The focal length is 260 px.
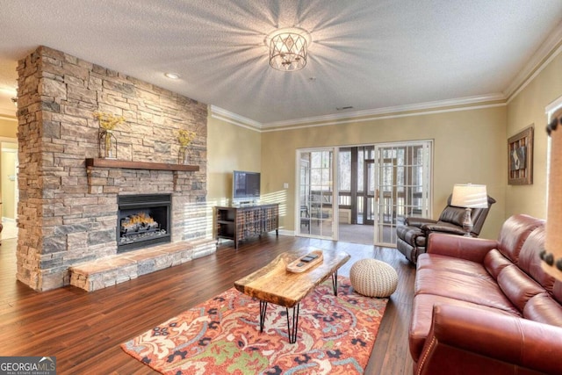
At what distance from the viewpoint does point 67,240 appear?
306cm

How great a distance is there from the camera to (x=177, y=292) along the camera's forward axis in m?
2.94

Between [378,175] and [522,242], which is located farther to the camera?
[378,175]

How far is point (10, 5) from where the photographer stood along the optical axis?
2.18 meters

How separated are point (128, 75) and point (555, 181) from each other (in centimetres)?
444

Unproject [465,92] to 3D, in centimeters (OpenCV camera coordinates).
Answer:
(299, -153, 418)

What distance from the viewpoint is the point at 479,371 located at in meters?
1.12

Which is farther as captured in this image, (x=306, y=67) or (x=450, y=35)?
(x=306, y=67)

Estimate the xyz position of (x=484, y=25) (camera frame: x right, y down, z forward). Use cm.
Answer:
(190, -151, 241)

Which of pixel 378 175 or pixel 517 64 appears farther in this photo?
pixel 378 175

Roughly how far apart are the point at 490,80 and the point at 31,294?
6355 millimetres

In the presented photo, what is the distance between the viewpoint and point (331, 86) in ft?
13.0

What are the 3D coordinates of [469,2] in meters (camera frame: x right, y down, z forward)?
(1.54, -1.51, 2.11)

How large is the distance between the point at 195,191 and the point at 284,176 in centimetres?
229

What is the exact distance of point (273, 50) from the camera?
8.82 ft

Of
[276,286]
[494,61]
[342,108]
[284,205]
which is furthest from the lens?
[284,205]

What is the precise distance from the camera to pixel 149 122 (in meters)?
3.96

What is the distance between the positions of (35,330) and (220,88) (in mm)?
3535

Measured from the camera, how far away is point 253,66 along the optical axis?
332cm

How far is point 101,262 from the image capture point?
10.7 feet

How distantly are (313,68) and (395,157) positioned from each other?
274 cm

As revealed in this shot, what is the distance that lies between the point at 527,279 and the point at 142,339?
2.88 metres

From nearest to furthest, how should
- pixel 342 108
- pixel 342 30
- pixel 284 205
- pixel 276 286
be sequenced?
pixel 276 286 → pixel 342 30 → pixel 342 108 → pixel 284 205
